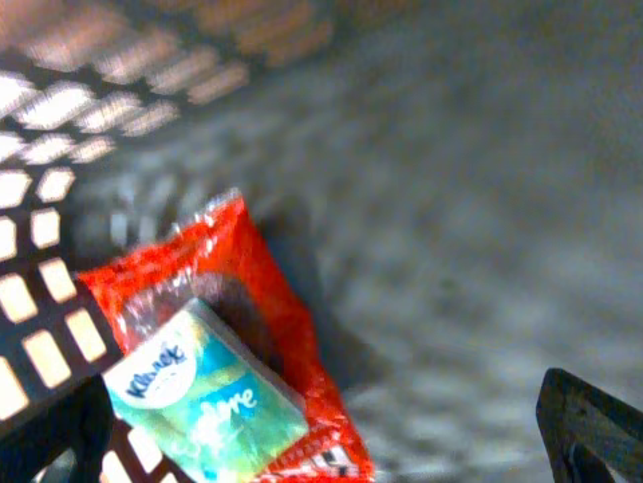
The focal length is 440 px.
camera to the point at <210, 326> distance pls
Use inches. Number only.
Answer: 7
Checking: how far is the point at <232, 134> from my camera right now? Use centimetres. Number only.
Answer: 22
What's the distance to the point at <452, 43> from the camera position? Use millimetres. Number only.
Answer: 184
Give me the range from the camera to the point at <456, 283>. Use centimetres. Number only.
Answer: 20
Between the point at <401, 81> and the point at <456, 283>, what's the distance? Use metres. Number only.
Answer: 0.10
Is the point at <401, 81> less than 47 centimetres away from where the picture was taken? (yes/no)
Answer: yes
